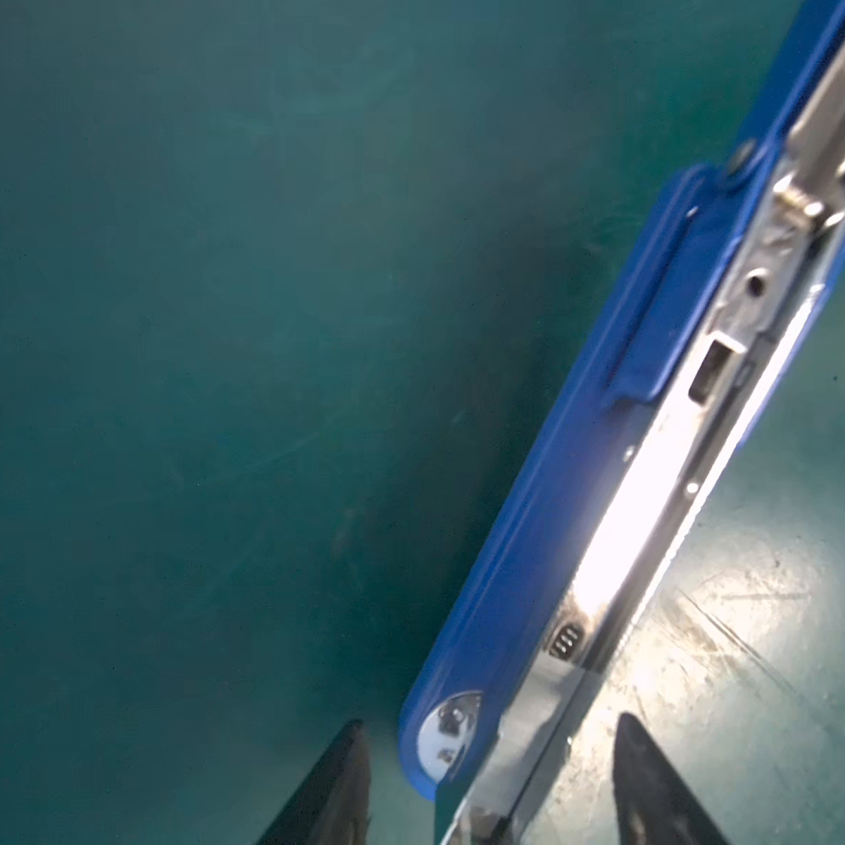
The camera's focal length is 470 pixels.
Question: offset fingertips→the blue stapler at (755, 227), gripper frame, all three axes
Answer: Right by 1.9 inches, then up by 3.3 inches, then forward by 1.2 inches

